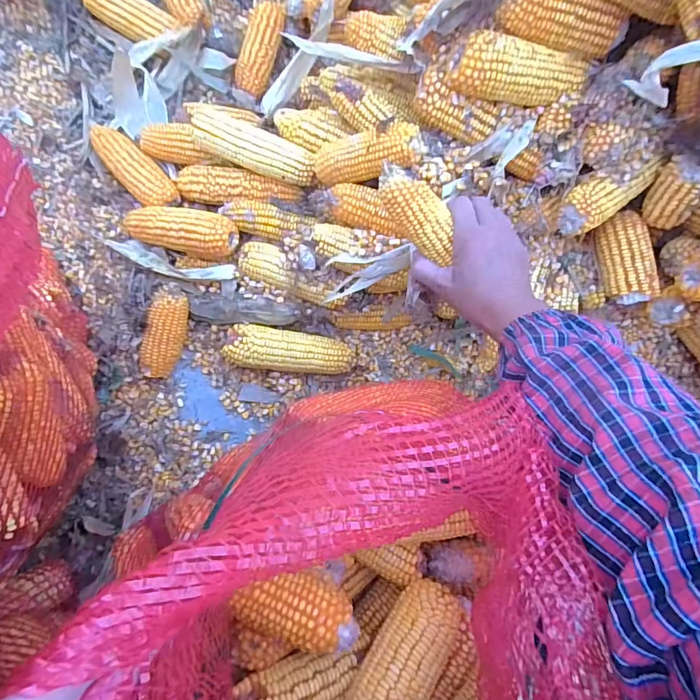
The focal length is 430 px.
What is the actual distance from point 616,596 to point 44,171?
74.5cm

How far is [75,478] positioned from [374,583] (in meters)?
0.309

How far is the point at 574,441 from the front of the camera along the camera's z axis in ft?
0.932

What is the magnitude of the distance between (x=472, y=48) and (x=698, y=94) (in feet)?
0.711

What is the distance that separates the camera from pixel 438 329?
572 mm

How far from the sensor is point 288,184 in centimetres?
53.5

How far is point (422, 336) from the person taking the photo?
57.9cm

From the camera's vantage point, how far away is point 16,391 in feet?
1.080

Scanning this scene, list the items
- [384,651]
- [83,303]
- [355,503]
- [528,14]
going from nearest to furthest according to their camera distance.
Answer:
[355,503] < [384,651] < [528,14] < [83,303]

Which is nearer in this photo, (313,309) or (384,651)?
(384,651)

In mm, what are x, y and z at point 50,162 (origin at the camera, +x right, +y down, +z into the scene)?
(-402, -252, 579)

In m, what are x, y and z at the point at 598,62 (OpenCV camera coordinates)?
(0.234, -0.270, 0.406)

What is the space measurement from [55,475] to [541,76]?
0.566m

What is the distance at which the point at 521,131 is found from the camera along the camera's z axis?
1.434 feet

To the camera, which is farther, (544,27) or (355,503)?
(544,27)

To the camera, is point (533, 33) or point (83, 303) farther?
point (83, 303)

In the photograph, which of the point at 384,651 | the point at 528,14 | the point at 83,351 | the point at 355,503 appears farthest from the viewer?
the point at 83,351

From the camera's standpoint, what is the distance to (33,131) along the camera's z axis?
577mm

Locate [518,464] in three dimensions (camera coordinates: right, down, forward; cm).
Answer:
(10.5, 7.1, 26.8)

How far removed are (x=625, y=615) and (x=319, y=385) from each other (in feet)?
1.356

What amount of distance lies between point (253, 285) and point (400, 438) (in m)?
0.383

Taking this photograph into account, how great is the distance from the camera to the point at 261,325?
557 mm

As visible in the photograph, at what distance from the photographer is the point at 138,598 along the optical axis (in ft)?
0.404
